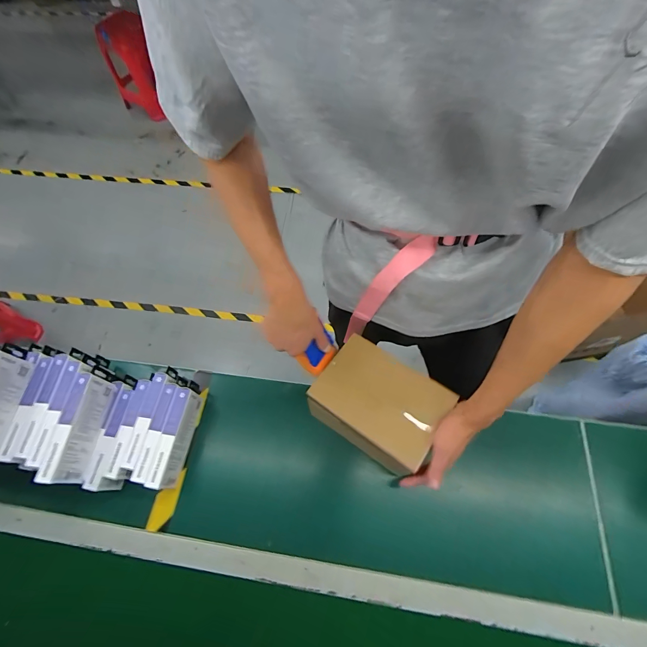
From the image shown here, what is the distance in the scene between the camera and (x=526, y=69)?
185 mm

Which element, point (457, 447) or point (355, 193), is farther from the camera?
point (457, 447)

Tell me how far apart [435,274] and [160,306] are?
5.457ft

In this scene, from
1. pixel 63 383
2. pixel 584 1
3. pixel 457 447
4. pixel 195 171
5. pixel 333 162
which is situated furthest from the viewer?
pixel 195 171

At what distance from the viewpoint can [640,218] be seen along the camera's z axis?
266 millimetres

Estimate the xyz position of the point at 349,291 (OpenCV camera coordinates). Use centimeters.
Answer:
(4.1, -5.2, 52.5)

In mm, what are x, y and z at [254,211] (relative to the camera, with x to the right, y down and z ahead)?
(-91, -148, 433)

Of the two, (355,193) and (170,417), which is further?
(170,417)

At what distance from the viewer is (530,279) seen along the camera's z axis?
0.48 metres

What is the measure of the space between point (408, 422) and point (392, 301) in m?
0.19

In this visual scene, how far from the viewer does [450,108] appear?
0.793 ft

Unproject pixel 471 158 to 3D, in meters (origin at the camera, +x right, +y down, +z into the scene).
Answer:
(0.125, -0.139, 0.277)

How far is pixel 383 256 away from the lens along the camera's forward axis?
17.12 inches

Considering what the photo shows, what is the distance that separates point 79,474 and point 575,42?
777 millimetres

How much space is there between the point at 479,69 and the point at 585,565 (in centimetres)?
75.2

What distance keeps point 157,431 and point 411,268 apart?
0.53 meters

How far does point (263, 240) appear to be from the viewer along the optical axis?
0.44 meters

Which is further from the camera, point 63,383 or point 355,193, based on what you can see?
point 63,383

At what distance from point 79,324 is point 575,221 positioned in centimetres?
194.4

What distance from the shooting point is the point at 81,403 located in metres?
0.56

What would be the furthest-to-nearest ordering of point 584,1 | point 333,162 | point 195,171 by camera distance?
point 195,171
point 333,162
point 584,1

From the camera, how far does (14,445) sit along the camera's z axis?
52.4 centimetres

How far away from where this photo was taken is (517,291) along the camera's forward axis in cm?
49.6
